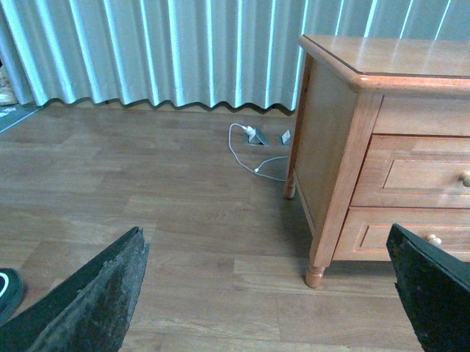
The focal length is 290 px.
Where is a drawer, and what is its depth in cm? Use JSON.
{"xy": [408, 171], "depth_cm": 50.3}
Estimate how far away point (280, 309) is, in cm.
66.8
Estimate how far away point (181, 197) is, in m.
1.019
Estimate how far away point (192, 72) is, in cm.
160.3
